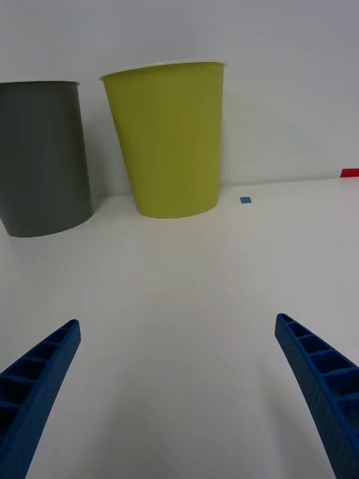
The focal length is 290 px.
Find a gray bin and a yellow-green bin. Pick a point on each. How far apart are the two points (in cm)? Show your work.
Gray bin: at (44, 175), depth ≈ 45.6 cm
Yellow-green bin: at (168, 132), depth ≈ 43.6 cm
Gap across the image ≈ 20.4 cm
Depth gap = 45.6 - 43.6 = 2.0 cm
Total distance = sqrt(gap across the image^2 + depth gap^2) = sqrt(20.4^2 + 2.0^2) = 20.5 cm
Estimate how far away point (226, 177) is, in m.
0.645
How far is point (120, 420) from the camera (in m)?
0.185
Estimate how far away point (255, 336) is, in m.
0.239
